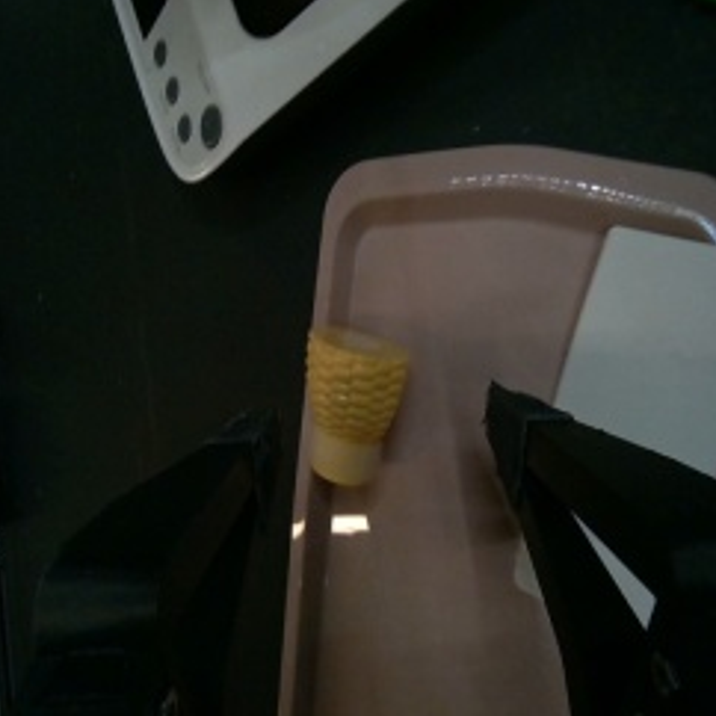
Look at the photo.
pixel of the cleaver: Not in this picture.
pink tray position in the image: (457, 250)
